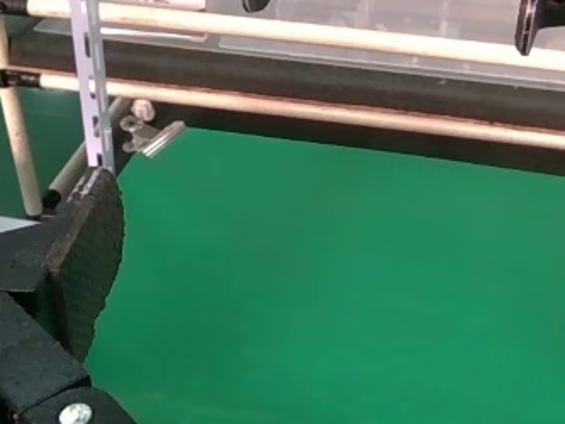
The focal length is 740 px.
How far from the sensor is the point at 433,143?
99.1 centimetres

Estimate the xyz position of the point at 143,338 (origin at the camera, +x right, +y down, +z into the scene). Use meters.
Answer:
(-0.108, 0.099, 0.599)

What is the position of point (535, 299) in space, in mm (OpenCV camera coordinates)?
(220, 75, 637)

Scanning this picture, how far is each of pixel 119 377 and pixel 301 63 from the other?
0.57m

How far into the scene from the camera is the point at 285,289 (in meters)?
0.64

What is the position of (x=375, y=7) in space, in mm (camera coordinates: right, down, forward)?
(145, -316, 1115)

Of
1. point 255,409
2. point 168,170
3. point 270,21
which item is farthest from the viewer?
point 270,21

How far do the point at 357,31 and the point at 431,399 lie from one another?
1.786ft

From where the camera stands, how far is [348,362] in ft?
1.91

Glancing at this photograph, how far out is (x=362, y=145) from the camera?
1.00 meters

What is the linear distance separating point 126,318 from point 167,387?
80 millimetres

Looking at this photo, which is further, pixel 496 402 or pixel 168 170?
pixel 168 170

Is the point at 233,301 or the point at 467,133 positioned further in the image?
the point at 467,133

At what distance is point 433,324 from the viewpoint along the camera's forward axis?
0.61 metres

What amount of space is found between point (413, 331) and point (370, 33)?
0.47m

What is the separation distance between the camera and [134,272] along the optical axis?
2.146 feet

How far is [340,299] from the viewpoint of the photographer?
0.64 metres

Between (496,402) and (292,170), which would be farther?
(292,170)

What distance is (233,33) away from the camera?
3.214ft

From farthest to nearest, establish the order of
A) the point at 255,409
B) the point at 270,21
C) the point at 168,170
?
the point at 270,21 → the point at 168,170 → the point at 255,409

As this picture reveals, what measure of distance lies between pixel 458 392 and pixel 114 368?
0.854ft

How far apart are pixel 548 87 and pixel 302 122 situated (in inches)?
13.25

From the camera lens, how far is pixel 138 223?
704 mm
